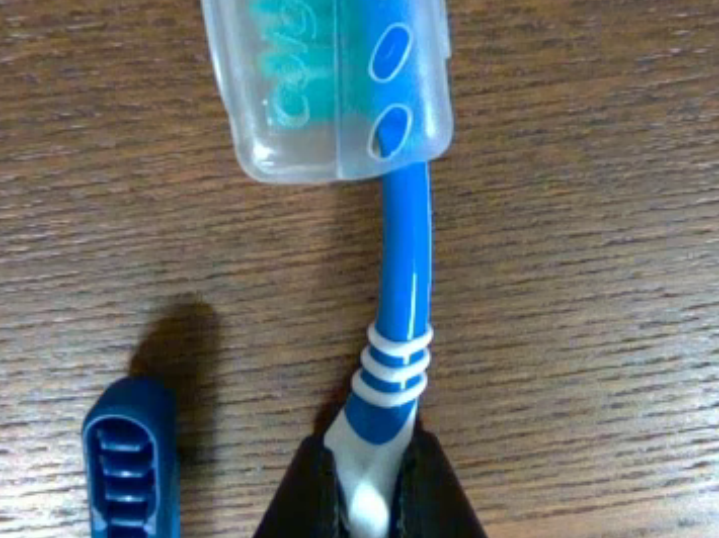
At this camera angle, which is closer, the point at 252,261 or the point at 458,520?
the point at 458,520

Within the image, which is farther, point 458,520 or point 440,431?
point 440,431

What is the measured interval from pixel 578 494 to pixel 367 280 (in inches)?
1.87

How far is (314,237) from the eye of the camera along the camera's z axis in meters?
0.087

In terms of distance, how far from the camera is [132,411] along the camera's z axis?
0.085 m

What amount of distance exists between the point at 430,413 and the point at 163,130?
5.4cm

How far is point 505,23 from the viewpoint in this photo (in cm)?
7.7

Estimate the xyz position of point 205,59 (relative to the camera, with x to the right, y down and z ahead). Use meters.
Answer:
(-0.019, -0.026, 0.080)

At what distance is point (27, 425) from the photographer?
9.9 centimetres

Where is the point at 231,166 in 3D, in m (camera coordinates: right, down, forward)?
(-0.016, -0.013, 0.084)

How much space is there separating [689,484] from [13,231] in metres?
0.104

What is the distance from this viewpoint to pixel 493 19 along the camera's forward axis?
7.7 centimetres

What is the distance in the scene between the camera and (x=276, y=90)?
0.241 ft

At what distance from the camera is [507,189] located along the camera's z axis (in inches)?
3.32

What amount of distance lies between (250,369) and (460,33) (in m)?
0.054

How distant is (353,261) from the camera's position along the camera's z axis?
0.290 feet

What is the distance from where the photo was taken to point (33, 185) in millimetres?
86

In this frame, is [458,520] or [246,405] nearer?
[458,520]

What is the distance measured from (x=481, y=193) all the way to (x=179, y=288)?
0.140ft

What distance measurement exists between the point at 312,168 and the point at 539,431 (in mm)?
52

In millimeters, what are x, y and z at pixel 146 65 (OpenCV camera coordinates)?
(-26, -25, 80)
